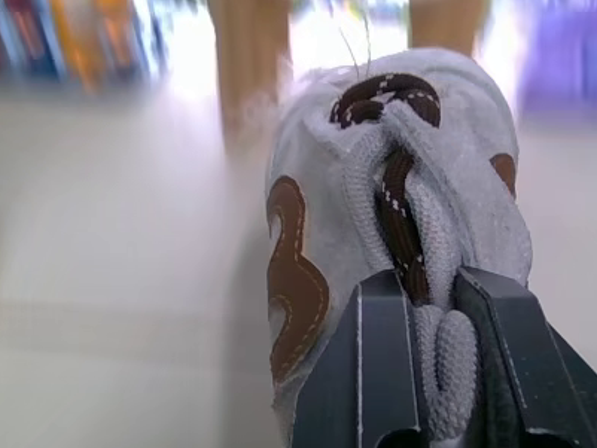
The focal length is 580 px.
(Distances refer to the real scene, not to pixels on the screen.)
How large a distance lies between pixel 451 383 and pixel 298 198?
6.3 cm

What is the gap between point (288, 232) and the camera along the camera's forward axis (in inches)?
4.84

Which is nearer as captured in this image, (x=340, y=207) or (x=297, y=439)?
(x=297, y=439)

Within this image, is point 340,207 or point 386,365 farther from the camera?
point 340,207

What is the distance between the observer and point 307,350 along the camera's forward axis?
10.3 cm

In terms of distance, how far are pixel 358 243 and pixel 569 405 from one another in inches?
2.02

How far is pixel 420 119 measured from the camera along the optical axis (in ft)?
0.371

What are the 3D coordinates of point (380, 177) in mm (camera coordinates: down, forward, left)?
(-9, 109, -15)

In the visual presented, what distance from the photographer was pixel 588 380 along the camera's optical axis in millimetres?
63

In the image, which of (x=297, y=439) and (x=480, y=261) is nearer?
(x=297, y=439)

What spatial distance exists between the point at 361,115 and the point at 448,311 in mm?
56

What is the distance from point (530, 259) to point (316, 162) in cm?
4.7

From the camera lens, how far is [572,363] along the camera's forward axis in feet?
0.215

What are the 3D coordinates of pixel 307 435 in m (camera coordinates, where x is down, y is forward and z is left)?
(0.023, 0.061, -0.001)

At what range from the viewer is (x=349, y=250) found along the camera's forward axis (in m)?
0.106

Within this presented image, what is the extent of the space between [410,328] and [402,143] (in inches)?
1.84

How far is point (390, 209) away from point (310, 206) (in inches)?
0.90

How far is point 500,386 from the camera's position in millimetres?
64

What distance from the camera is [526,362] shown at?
65mm

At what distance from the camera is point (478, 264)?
96 mm

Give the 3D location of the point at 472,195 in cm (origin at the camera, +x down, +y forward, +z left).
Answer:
(-0.5, 10.5, -3.2)
